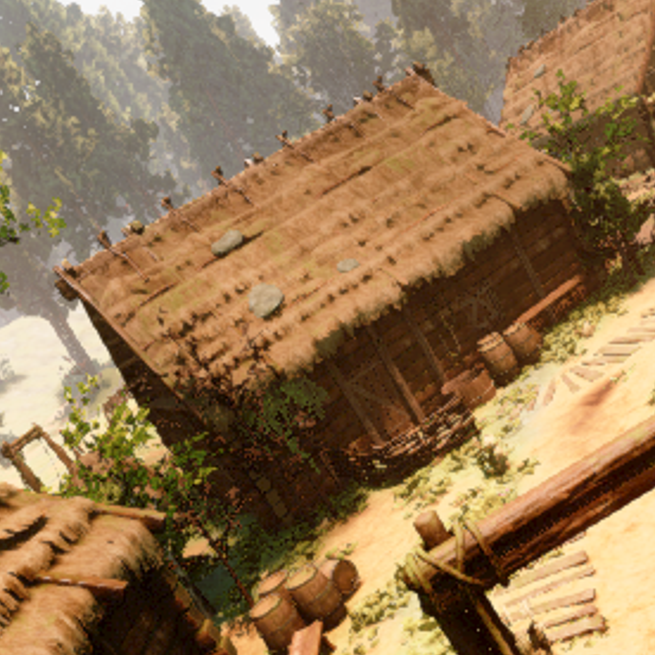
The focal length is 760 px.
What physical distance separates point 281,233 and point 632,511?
1304 centimetres

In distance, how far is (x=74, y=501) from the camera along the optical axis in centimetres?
1101

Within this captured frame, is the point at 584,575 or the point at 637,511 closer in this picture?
the point at 584,575

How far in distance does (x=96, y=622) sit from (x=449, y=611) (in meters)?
5.85

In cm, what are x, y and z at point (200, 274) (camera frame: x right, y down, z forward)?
(-315, -117, 2069)

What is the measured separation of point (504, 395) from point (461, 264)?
3.90 metres

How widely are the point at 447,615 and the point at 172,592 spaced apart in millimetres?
7426

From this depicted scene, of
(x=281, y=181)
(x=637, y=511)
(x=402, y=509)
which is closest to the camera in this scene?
(x=637, y=511)

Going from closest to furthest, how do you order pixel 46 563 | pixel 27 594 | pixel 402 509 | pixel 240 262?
pixel 27 594 → pixel 46 563 → pixel 402 509 → pixel 240 262

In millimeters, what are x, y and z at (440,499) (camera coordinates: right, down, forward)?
(2271, 3443, 14703)

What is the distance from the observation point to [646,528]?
10.2 m

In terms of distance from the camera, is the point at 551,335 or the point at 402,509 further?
the point at 551,335

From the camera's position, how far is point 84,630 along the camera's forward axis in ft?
29.8

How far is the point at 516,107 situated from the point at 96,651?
144 ft

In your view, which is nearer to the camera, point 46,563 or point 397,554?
point 46,563

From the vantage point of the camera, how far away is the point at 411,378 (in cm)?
2026

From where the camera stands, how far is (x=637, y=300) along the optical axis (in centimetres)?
1944

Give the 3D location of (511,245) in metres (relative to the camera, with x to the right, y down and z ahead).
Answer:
(5.19, -2.13, 21.75)

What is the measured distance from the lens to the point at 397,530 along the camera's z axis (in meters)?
14.8

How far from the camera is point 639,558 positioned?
31.9 feet

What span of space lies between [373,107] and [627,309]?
9.97 meters

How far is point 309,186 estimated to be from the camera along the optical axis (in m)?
22.7

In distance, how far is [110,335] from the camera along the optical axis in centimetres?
2303
